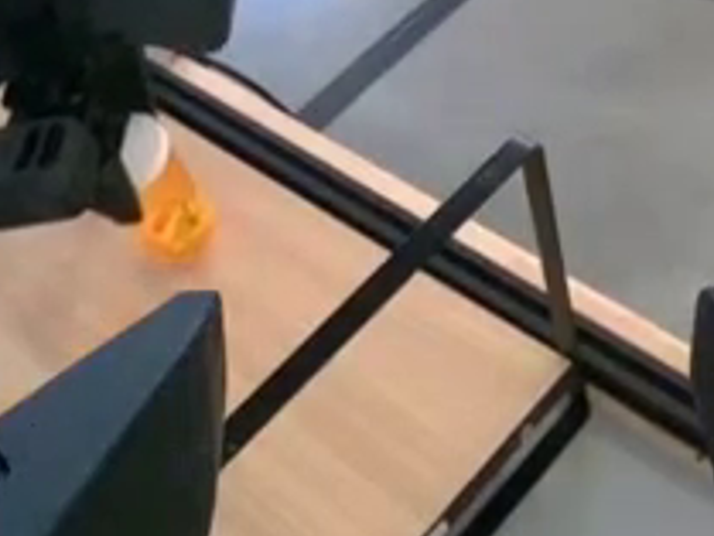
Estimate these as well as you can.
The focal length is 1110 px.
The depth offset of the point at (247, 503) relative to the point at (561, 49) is -1.4 m.
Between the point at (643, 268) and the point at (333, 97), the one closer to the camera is the point at (643, 268).
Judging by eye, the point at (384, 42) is 2.0 m from the camera.
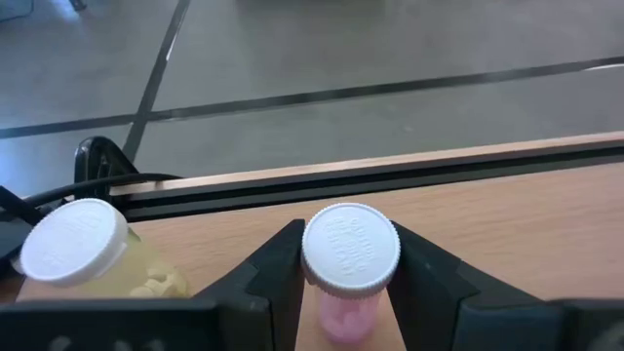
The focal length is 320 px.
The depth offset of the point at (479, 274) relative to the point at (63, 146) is -1.4 m.
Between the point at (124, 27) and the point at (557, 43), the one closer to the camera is the point at (557, 43).
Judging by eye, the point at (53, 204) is 0.2 m from the camera.
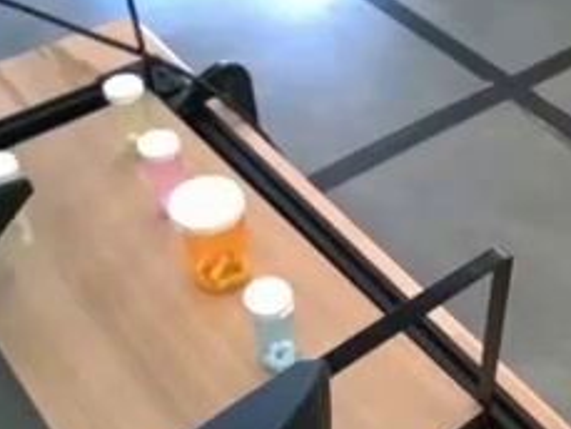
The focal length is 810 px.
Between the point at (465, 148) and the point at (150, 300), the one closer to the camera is the point at (150, 300).
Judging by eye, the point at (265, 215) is 0.6 m from the camera.
